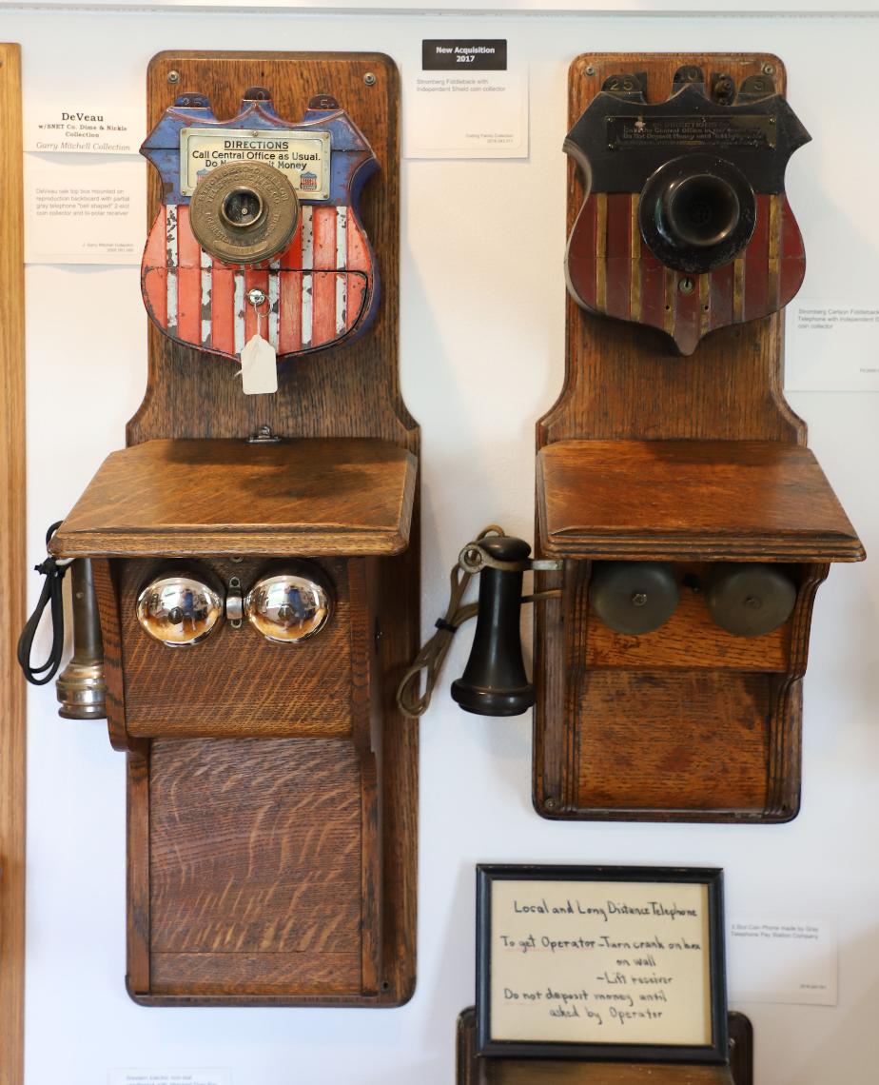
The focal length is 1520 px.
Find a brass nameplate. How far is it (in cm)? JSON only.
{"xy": [692, 131], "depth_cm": 128.0}
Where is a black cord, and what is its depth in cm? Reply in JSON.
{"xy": [36, 618], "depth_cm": 130.8}
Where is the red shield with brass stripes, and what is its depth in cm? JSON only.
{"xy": [672, 292], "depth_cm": 129.0}
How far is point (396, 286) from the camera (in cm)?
135.6
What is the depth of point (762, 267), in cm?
129.2
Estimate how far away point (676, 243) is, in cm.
126.0
